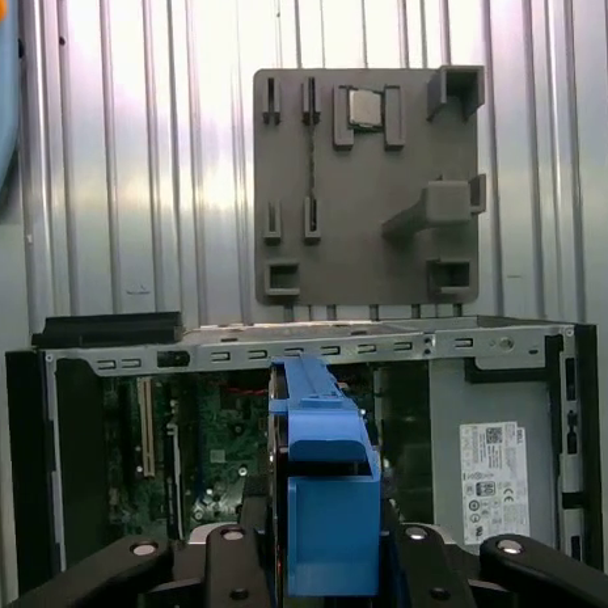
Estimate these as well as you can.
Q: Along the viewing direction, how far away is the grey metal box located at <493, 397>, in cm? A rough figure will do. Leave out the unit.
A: 33
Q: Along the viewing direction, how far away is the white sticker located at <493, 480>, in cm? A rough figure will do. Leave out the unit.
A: 33
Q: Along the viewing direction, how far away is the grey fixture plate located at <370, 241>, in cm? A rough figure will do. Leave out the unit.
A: 48
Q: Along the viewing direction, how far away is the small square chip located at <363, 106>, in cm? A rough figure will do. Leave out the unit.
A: 47
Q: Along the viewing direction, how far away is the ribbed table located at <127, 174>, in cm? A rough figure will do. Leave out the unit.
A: 48
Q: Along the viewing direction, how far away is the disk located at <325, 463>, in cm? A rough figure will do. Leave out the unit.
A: 12
